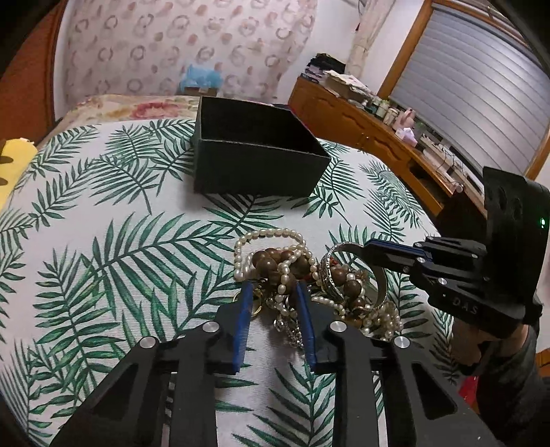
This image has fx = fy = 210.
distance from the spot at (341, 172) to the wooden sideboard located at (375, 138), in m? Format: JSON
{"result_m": 1.3}

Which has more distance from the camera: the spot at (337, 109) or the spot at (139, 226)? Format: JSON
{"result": "spot at (337, 109)"}

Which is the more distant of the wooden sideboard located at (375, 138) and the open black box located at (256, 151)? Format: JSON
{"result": "wooden sideboard"}

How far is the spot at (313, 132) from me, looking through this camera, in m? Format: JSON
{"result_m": 1.8}

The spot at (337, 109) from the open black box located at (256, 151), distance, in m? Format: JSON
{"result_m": 1.7}

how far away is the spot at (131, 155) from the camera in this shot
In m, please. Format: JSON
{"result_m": 0.2}

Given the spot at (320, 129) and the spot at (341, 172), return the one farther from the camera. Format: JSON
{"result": "spot at (320, 129)"}

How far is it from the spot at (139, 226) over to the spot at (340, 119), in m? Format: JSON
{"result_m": 1.8}

